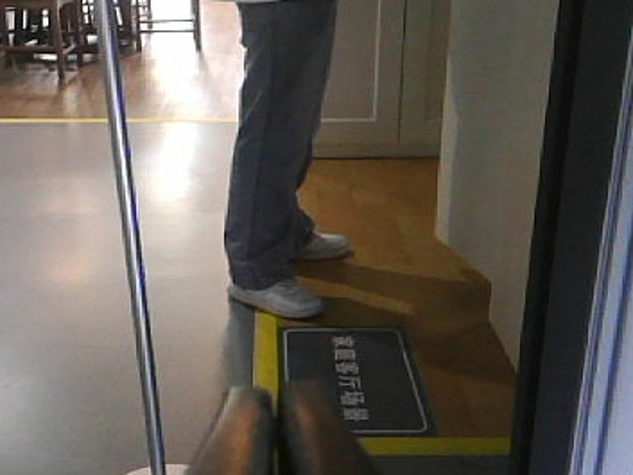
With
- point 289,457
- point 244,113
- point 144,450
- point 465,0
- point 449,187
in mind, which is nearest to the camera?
point 289,457

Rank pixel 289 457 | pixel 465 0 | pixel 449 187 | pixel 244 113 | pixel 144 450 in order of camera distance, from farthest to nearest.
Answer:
pixel 449 187
pixel 465 0
pixel 244 113
pixel 144 450
pixel 289 457

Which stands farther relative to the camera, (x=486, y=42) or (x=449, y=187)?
(x=449, y=187)

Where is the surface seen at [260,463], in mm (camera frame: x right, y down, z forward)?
(-6, 24, 94)

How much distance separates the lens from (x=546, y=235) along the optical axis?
0.683 meters

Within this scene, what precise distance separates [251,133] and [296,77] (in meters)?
0.175

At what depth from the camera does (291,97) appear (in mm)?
2024

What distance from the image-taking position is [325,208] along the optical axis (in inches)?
115.77

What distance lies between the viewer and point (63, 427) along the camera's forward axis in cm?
177.9

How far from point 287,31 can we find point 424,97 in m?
1.521

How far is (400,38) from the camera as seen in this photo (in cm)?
327.4

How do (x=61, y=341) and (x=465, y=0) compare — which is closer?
(x=61, y=341)

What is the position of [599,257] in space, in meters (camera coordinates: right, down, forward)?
(0.202, 0.014, 0.650)

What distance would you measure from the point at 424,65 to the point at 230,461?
10.898 ft

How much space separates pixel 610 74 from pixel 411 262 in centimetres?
194.5

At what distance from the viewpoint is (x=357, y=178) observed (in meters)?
3.239

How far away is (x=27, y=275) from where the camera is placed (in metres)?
2.450

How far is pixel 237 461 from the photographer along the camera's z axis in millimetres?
94

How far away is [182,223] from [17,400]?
3.414ft

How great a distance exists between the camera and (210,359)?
80.17 inches

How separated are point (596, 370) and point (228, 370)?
4.558 feet

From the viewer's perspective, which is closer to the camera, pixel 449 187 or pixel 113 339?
pixel 113 339

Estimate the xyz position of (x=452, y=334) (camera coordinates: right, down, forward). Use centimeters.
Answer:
(32.6, 23.2, 215.2)
